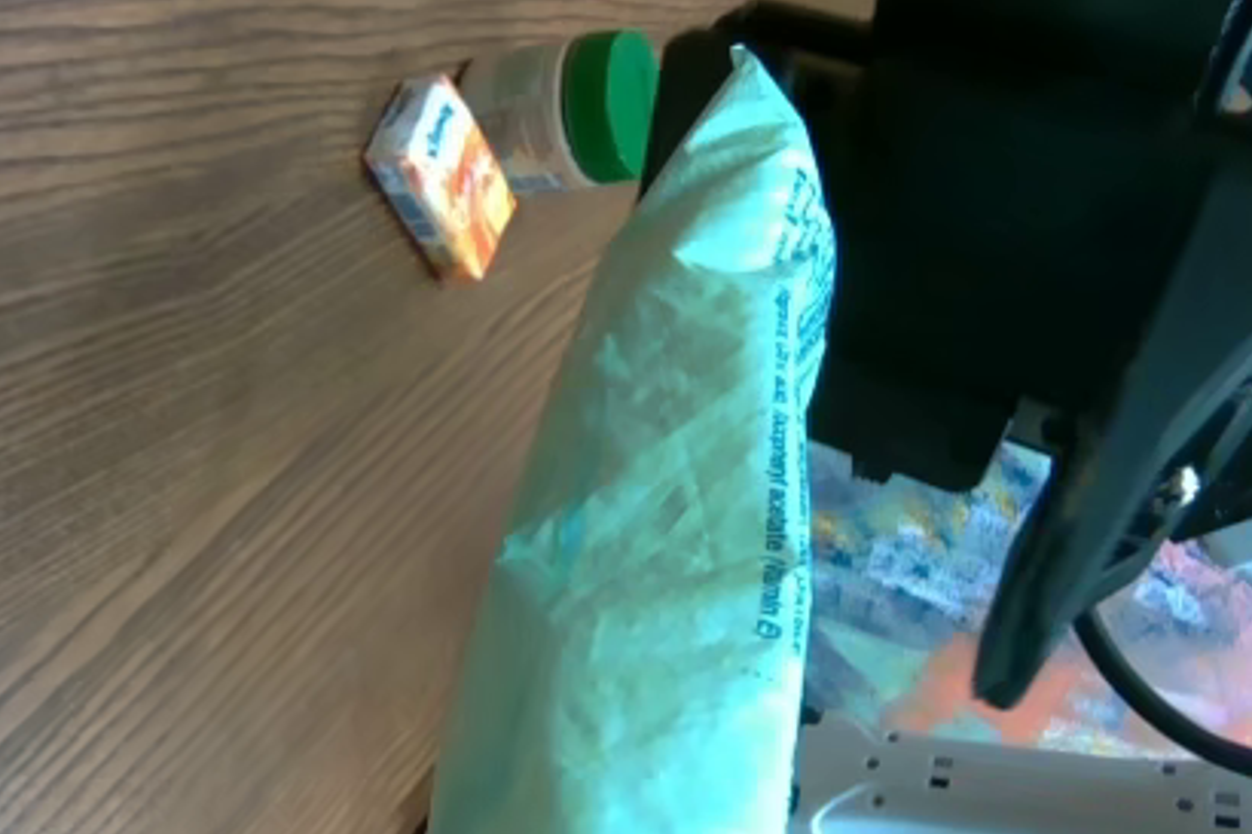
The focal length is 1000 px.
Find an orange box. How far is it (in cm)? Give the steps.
Position in the image: (429, 160)
Edges: (394, 98), (490, 258)
Size in pixels = sqrt((490 - 394)**2 + (258 - 98)**2) = 187 px
Real size ~ 7.9 cm
Distance from the camera = focal length * real size / size in pixels = 1000 * 7.9 / 187 = 42.2 cm
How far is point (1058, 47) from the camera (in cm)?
15.2
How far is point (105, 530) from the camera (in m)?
0.323
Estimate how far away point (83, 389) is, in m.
0.312
